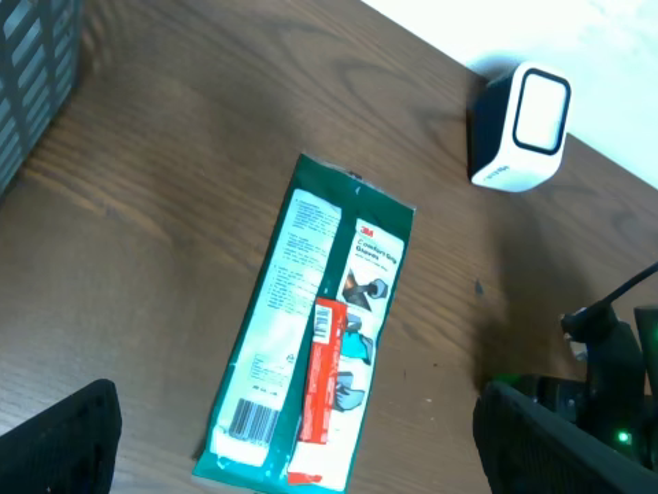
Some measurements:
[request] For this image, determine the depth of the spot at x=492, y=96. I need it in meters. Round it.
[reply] Roughly 0.52 meters.
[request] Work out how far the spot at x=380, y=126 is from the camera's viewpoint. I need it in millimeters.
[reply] About 496 millimeters.
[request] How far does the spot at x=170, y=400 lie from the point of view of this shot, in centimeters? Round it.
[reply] 35 centimeters from the camera.
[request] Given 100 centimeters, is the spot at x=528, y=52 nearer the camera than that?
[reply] yes
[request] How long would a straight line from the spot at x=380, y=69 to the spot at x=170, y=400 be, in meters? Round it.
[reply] I get 0.41 meters.
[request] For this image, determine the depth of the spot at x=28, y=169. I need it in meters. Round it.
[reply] 0.34 meters from the camera.
